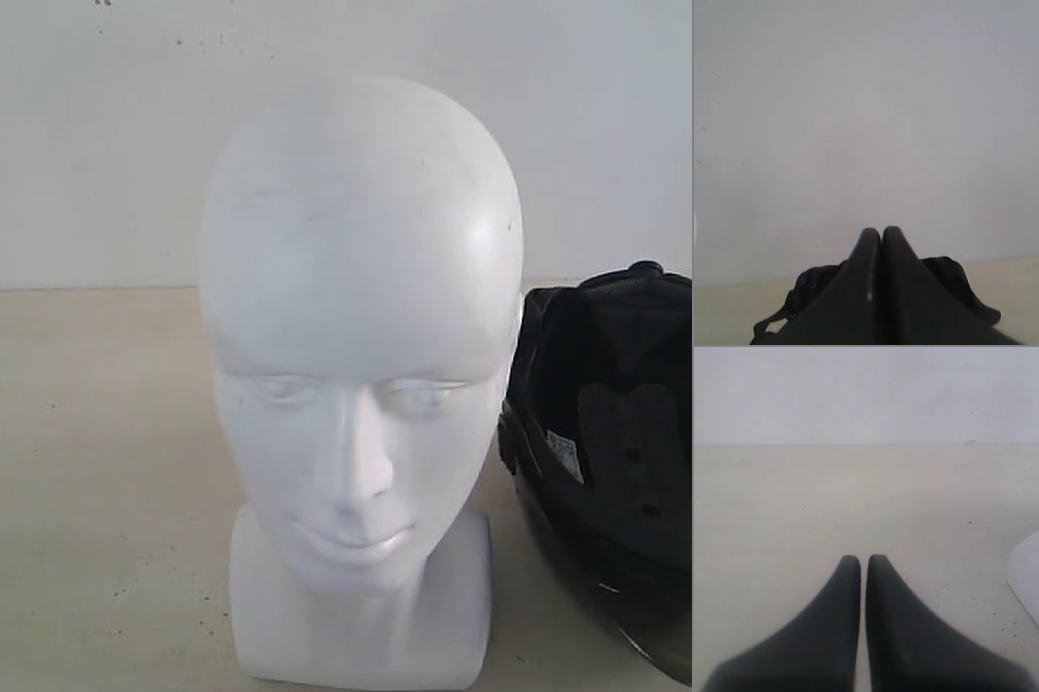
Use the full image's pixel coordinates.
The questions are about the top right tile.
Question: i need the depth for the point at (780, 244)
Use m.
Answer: approx. 0.762 metres

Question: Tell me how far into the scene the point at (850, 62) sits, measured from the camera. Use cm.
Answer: approx. 64.3 centimetres

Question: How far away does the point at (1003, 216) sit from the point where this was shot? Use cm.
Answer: approx. 70.0 centimetres

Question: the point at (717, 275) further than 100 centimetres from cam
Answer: no

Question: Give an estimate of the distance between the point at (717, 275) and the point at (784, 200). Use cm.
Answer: approx. 23.7 centimetres

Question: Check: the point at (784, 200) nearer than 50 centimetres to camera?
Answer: no

